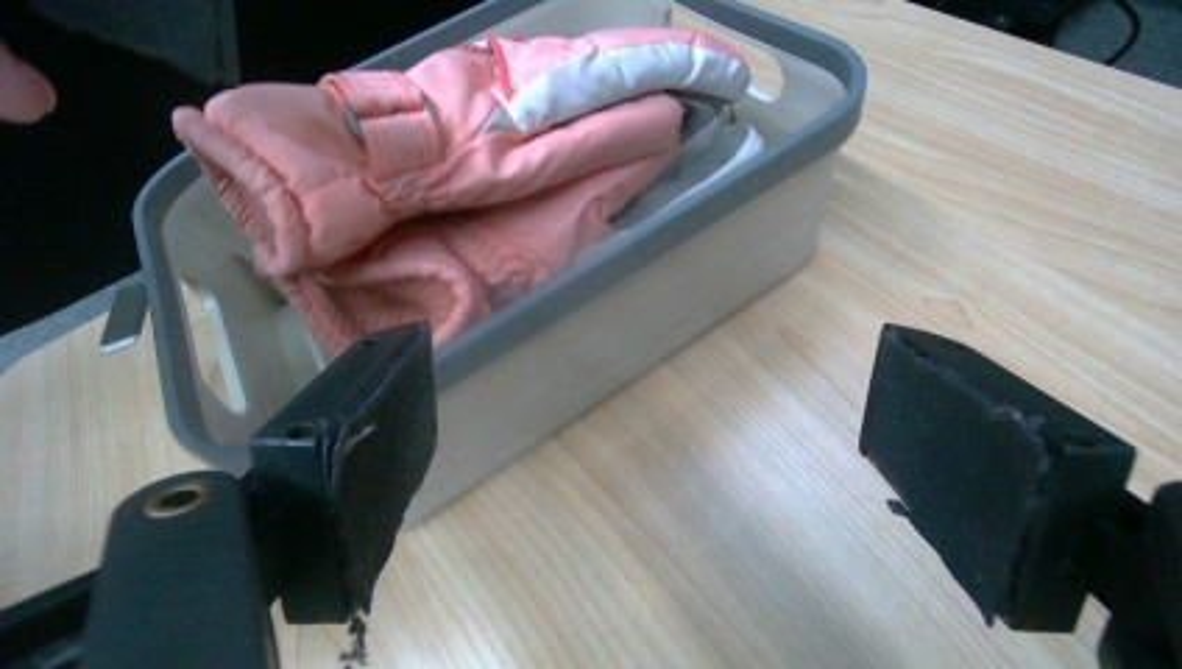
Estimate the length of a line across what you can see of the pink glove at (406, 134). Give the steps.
Physical size ~ 17.4 cm
Edge pixels: (221, 197), (699, 35)
Size in pixels = sqrt((699 - 221)**2 + (197 - 35)**2) = 505 px
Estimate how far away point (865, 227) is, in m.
0.290
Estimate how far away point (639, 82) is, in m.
0.215
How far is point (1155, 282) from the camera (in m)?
0.244
